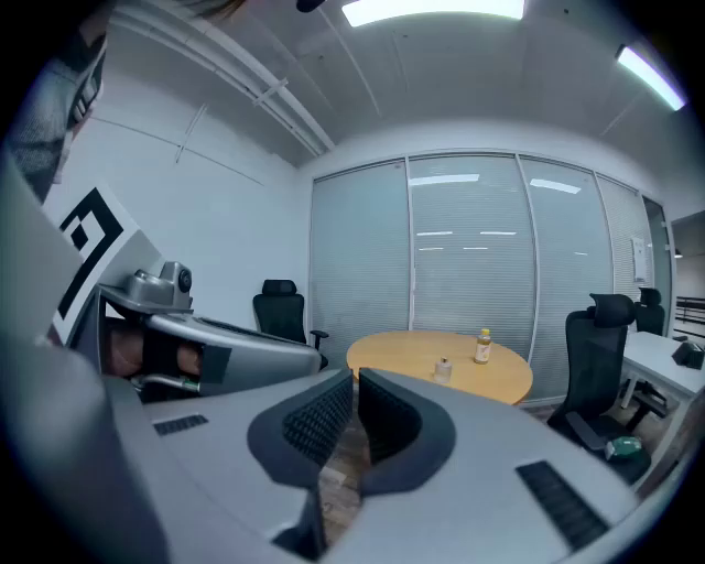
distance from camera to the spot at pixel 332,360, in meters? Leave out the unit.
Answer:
1.70
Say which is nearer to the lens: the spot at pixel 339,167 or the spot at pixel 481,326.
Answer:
spot at pixel 481,326
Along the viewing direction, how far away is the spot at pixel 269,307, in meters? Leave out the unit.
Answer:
1.48
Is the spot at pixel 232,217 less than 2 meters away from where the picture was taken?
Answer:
yep
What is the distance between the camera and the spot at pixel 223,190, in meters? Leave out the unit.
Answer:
1.07
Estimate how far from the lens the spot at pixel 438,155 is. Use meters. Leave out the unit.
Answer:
1.22
